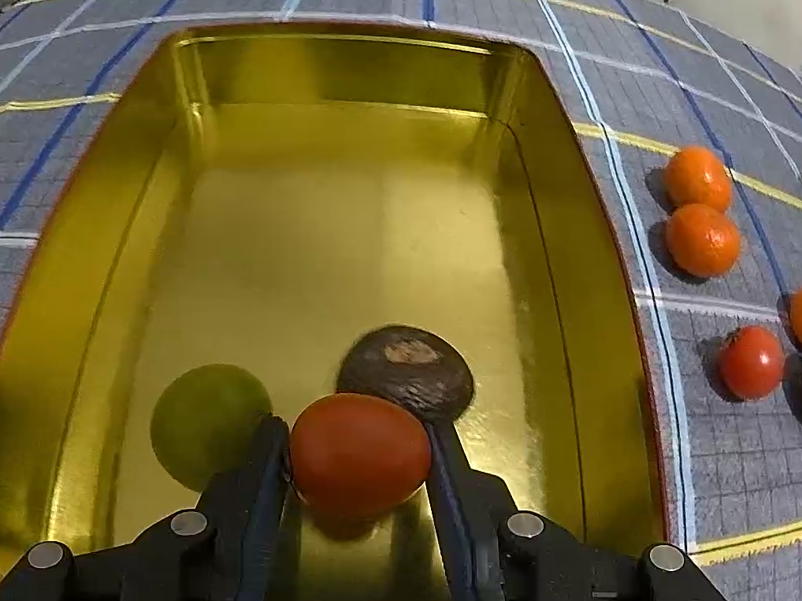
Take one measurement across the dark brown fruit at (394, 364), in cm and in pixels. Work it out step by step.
Physical span ≈ 3.9 cm
Edge pixels: (348, 349), (474, 391)
Span in the image = √((474 - 348)² + (391 - 349)²) = 133 px
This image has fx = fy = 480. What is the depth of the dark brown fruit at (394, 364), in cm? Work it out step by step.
Depth = focal length · physical span / span in the image = 480 · 3.9 / 133 = 14.1 cm
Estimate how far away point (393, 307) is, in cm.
17.7
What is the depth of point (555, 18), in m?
0.33
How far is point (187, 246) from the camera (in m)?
0.19
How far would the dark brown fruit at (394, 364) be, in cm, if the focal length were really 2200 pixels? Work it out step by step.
Depth = focal length · physical span / span in the image = 2200 · 3.9 / 133 = 64.5 cm
